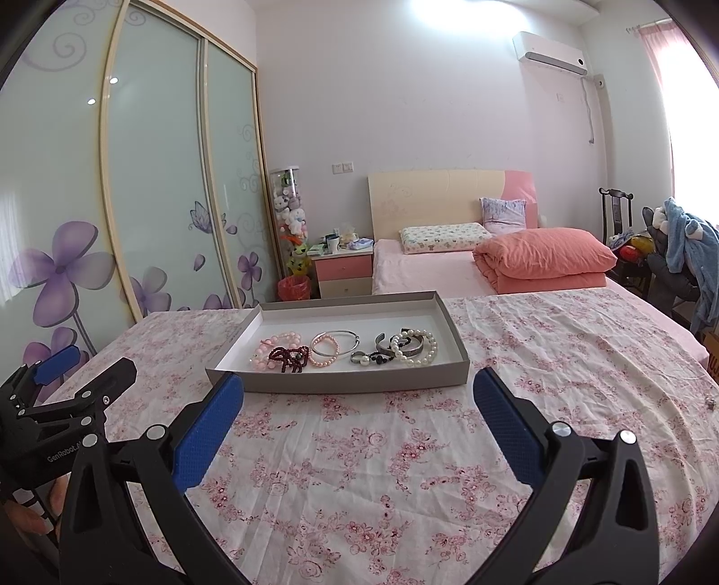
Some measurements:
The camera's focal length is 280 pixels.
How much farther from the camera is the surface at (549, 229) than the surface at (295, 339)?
78 cm
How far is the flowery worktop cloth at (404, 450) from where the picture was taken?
22 cm
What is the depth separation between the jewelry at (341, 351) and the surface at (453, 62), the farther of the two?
130 cm
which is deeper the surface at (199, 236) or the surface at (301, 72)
The surface at (301, 72)
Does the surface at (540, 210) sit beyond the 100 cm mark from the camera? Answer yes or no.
Yes
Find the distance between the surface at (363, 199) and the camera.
222 cm
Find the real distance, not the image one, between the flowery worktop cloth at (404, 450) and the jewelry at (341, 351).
18 cm
